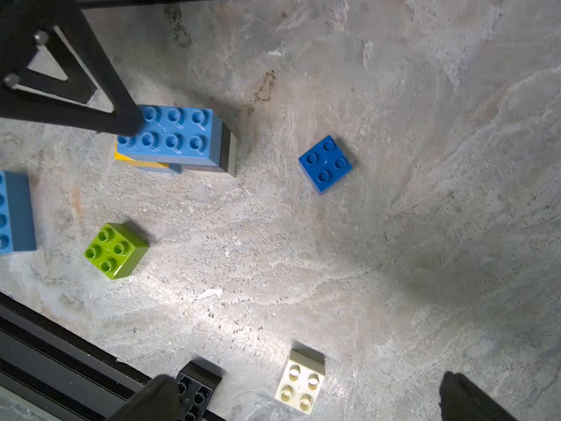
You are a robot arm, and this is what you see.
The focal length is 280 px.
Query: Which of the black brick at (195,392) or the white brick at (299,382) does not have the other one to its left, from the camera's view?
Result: The black brick
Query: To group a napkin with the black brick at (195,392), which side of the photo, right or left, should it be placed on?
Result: Left
